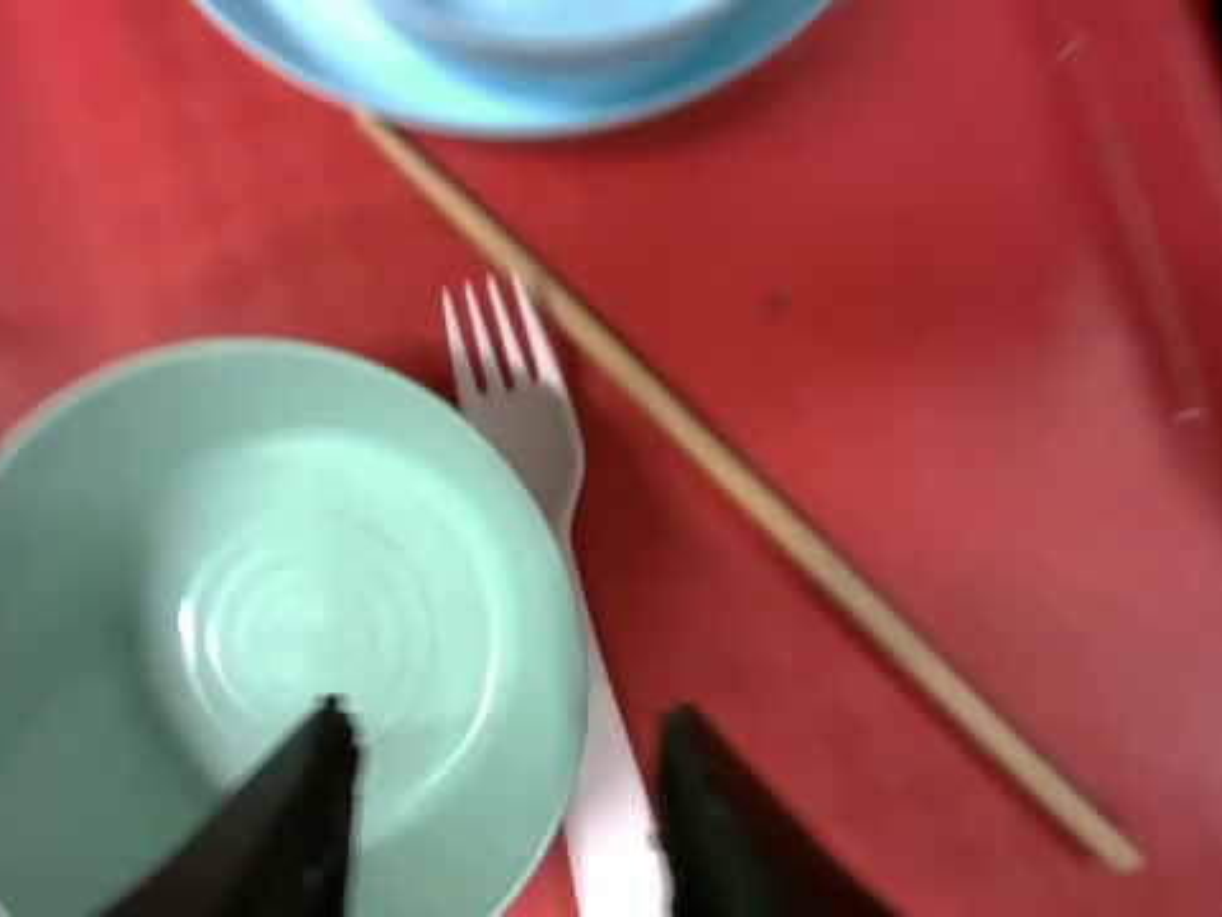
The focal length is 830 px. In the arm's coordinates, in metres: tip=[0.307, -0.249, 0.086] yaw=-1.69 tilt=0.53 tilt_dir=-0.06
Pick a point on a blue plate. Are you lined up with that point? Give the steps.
Blue plate: at (329, 42)
Spot straight below the gripper: (517, 643)
Error right in the picture ≈ -0.042 m
Error up in the picture ≈ 0.134 m
Picture right, in the arm's axes = (cos(yaw), sin(yaw)) = (cos(-1.69), sin(-1.69)) = (-0.119, -0.993)
Picture up, in the arm's axes = (-sin(yaw), cos(yaw)) = (0.993, -0.119)
Move = error right · picture right + error up · picture up = -0.042 · (-0.119, -0.993) + 0.134 · (0.993, -0.119) = (0.138, 0.026) m
Goal = tip + move = (0.307, -0.249) + (0.138, 0.026) = (0.445, -0.223) m
Length of the move = √(0.138² + 0.026²) = 0.140 m
Lined up (within 0.02 m)? 0.140 ≥ 0.02, so no
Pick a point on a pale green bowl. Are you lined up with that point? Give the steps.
Pale green bowl: at (243, 538)
Spot straight below the gripper: (517, 643)
Error right in the picture ≈ -0.062 m
Error up in the picture ≈ 0.022 m
Picture right, in the arm's axes = (cos(yaw), sin(yaw)) = (cos(-1.69), sin(-1.69)) = (-0.119, -0.993)
Picture up, in the arm's axes = (-sin(yaw), cos(yaw)) = (0.993, -0.119)
Move = error right · picture right + error up · picture up = -0.062 · (-0.119, -0.993) + 0.022 · (0.993, -0.119) = (0.029, 0.059) m
Goal = tip + move = (0.307, -0.249) + (0.029, 0.059) = (0.336, -0.190) m
Length of the move = √(0.029² + 0.059²) = 0.066 m
Lined up (within 0.02 m)? 0.066 ≥ 0.02, so no
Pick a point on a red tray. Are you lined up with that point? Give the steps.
Red tray: at (933, 255)
Spot straight below the gripper: (517, 643)
Error right in the picture ≈ 0.096 m
Error up in the picture ≈ 0.088 m
Picture right, in the arm's axes = (cos(yaw), sin(yaw)) = (cos(-1.69), sin(-1.69)) = (-0.119, -0.993)
Picture up, in the arm's axes = (-sin(yaw), cos(yaw)) = (0.993, -0.119)
Move = error right · picture right + error up · picture up = 0.096 · (-0.119, -0.993) + 0.088 · (0.993, -0.119) = (0.076, -0.106) m
Goal = tip + move = (0.307, -0.249) + (0.076, -0.106) = (0.383, -0.355) m
Length of the move = √(0.076² + (-0.106)²) = 0.130 m
Lined up (within 0.02 m)? 0.130 ≥ 0.02, so no
